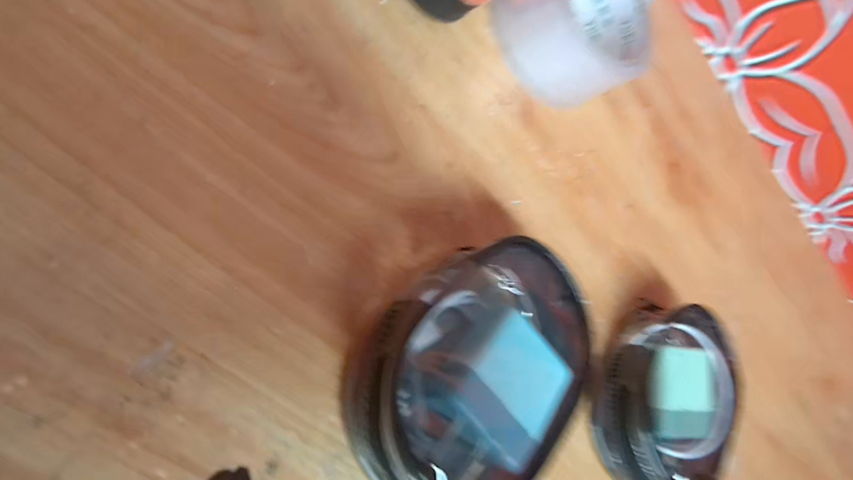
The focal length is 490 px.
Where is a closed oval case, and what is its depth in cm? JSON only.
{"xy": [370, 406], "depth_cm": 16.6}
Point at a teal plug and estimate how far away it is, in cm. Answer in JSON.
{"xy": [681, 385], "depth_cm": 26.7}
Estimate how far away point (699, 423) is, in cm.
26.4
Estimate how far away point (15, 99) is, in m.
0.14
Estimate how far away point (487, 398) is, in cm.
17.5
